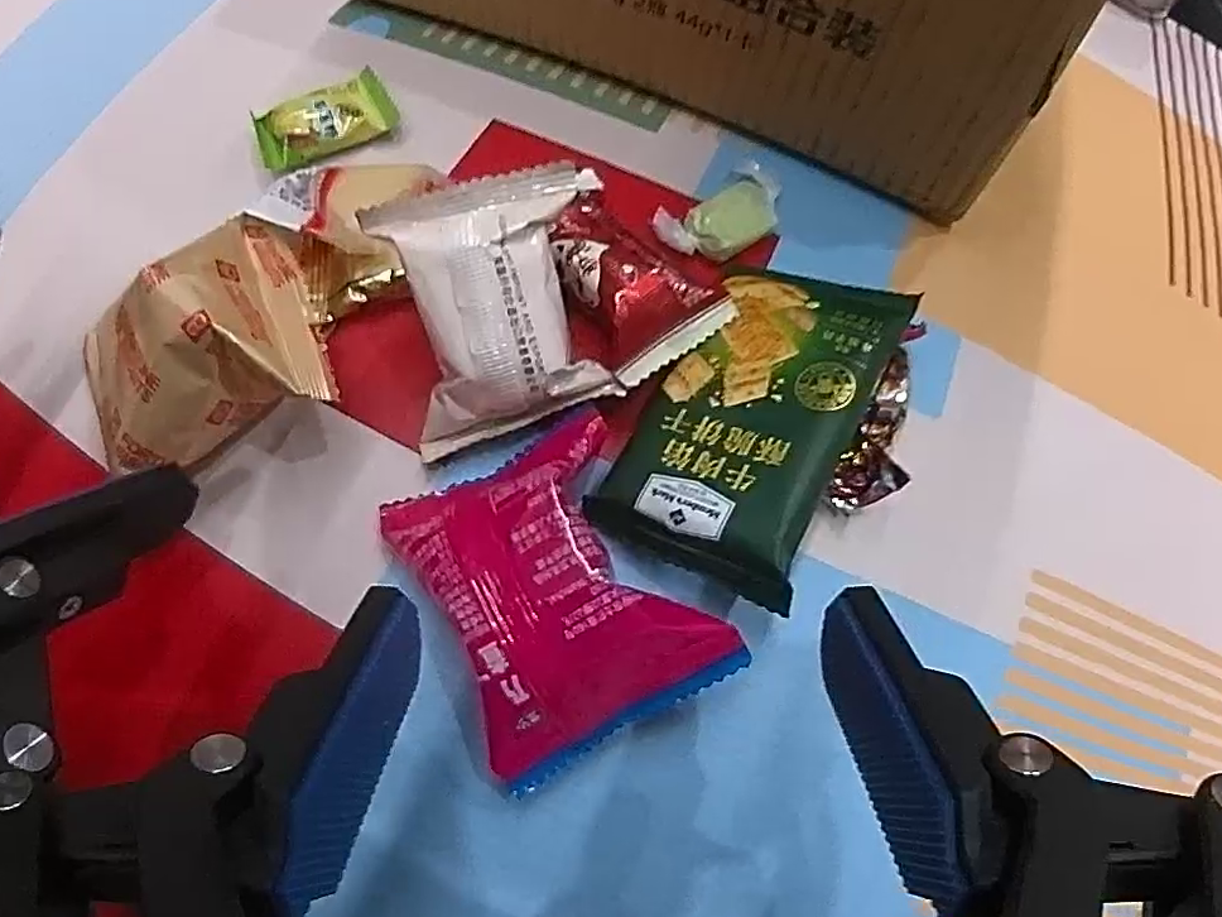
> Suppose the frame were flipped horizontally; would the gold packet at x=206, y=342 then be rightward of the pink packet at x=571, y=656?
Yes.
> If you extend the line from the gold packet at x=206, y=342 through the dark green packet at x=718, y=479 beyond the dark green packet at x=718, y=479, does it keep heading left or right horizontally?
Right.
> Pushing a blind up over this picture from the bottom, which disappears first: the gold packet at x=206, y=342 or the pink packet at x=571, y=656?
The pink packet.
